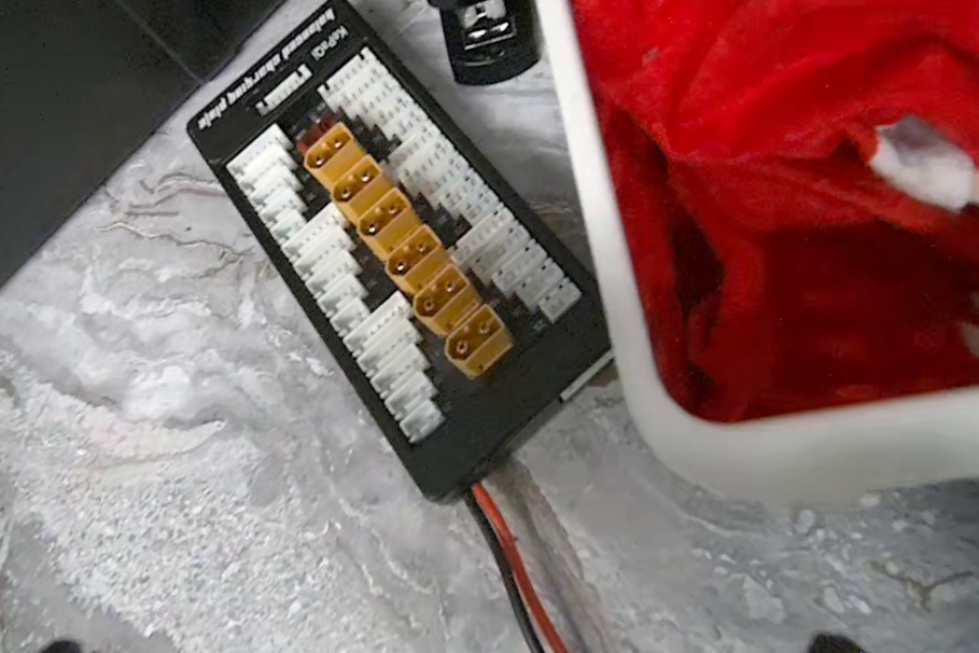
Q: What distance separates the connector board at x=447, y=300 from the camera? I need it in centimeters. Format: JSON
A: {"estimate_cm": 19.1}
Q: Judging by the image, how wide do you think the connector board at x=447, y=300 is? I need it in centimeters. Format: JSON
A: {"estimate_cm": 6.6}
